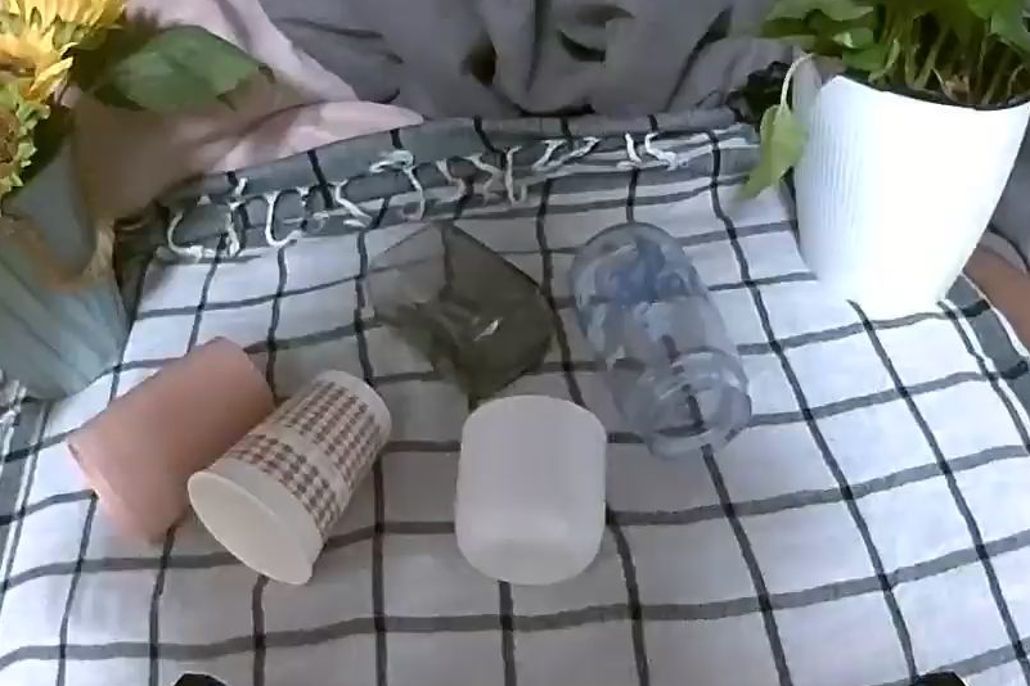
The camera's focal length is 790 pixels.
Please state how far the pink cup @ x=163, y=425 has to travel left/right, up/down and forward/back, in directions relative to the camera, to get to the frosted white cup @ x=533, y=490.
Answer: right: 19.1 centimeters; down: 2.9 centimeters; back: 3.7 centimeters
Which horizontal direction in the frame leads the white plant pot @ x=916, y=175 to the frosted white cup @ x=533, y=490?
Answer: left
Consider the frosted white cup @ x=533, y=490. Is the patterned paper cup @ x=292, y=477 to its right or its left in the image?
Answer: left
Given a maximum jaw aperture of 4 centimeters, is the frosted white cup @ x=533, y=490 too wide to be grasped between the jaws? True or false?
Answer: true
